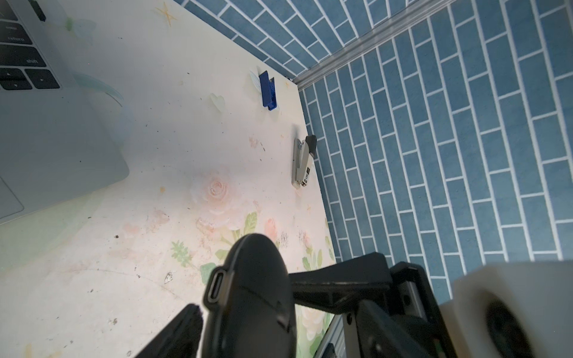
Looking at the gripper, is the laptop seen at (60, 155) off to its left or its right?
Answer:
Left.
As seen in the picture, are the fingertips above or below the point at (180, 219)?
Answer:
Below.
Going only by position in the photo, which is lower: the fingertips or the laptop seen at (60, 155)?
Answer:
The fingertips.
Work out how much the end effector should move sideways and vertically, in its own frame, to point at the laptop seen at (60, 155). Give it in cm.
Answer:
Left 20.8 centimeters, then up 3.1 centimeters.
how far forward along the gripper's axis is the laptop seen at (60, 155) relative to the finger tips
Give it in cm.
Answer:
Approximately 12.2 centimeters.
